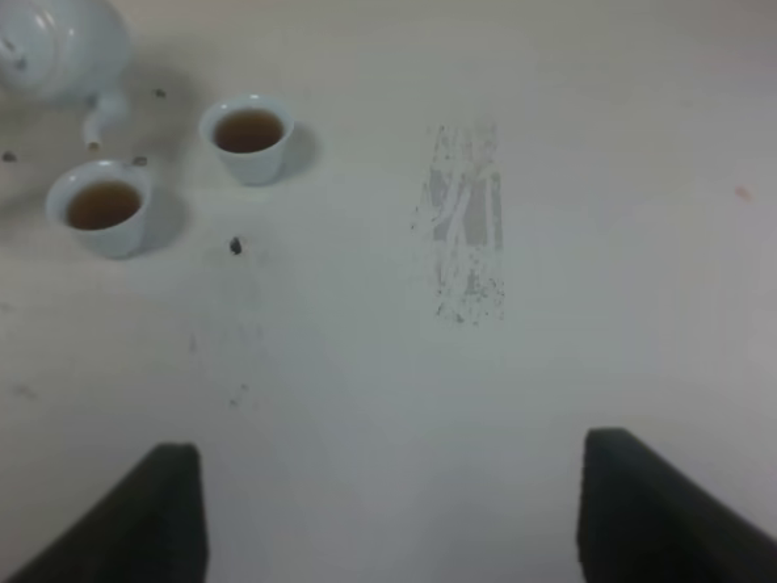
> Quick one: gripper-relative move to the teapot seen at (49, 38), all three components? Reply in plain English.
The teapot seen at (49, 38) is 5.9 in to the left, 0.9 in up and 12.9 in forward.
